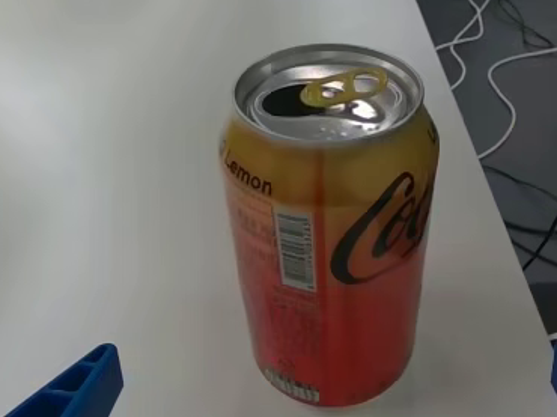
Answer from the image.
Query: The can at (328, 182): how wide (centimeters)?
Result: Approximately 6.1 cm
